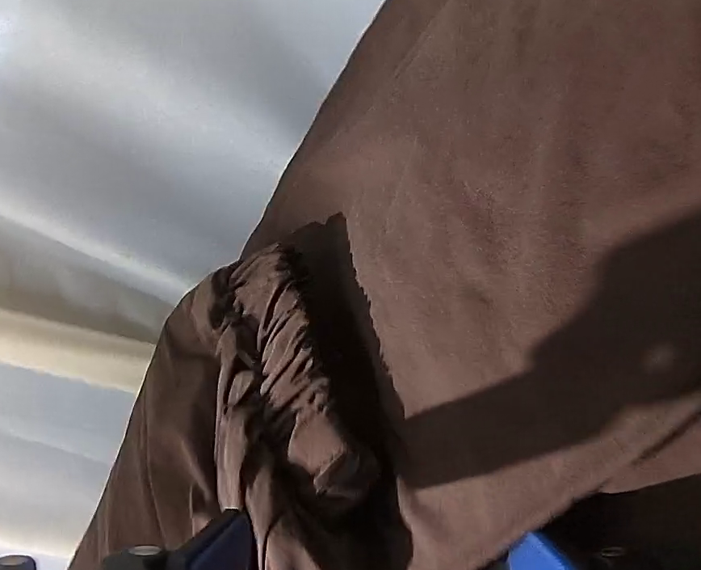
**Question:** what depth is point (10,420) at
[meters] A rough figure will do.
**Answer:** 0.38 m or so.

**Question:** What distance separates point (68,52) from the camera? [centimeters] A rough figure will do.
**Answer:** Depth: 30 cm.

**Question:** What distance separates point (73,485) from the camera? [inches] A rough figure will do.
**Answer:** Its depth is about 17 in.

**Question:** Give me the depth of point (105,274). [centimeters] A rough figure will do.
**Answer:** 38 cm or so.

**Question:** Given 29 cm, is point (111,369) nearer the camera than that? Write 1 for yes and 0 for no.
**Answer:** 0

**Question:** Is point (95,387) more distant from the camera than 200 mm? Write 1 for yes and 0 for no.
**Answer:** 1

